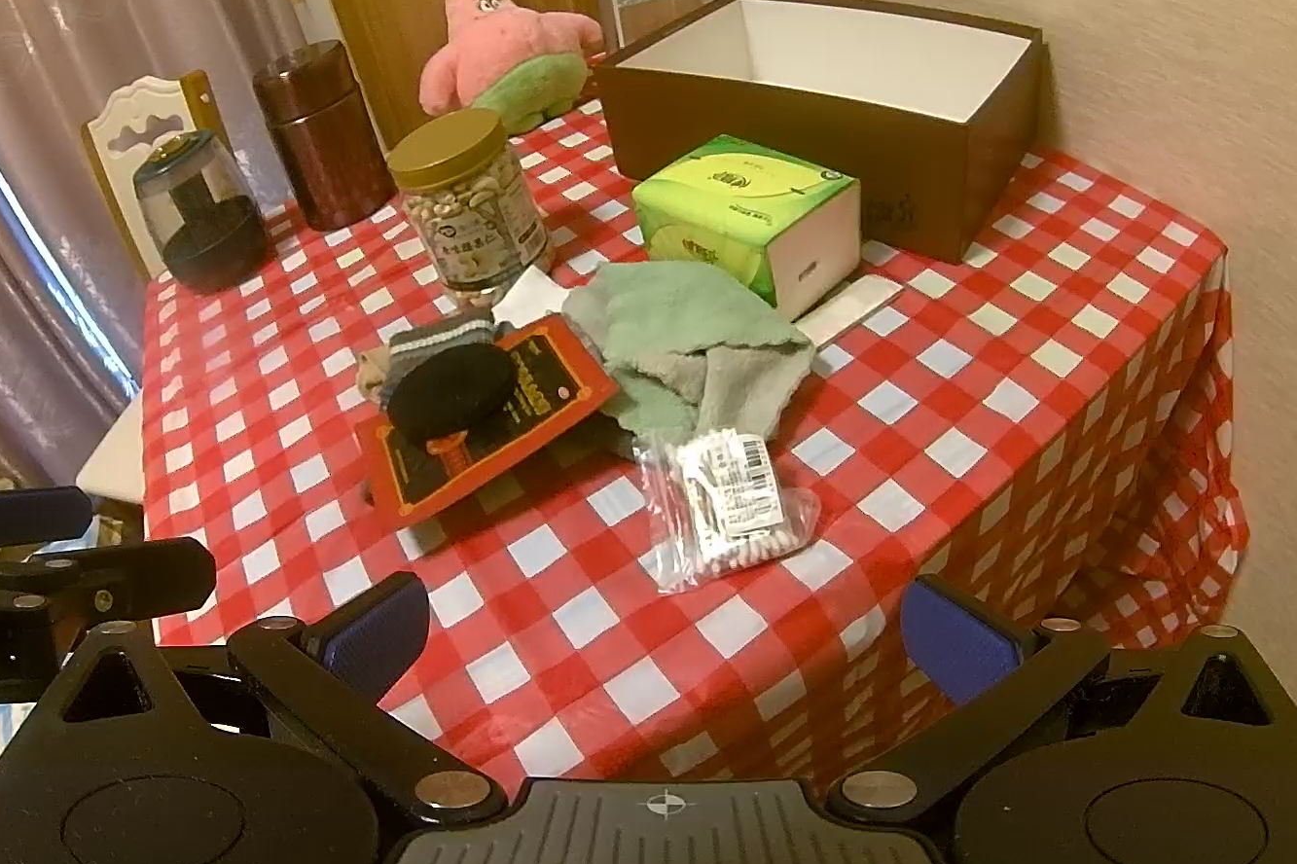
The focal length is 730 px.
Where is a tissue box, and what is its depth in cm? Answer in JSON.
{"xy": [772, 217], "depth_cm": 43.7}
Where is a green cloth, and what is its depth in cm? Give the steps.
Position in the image: (696, 353)
Edge pixels: (600, 354), (812, 345)
Span in the image = sqrt((812 - 600)**2 + (354 - 345)**2) = 212 px
True span ~ 12.9 cm
Distance = focal length * true span / span in the image = 730 * 12.9 / 212 = 44.4 cm
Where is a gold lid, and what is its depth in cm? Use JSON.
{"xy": [452, 147], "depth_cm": 49.2}
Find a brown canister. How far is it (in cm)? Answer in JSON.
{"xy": [312, 103], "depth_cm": 63.5}
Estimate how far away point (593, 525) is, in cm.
40.7
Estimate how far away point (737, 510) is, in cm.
36.6
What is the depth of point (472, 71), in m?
0.727
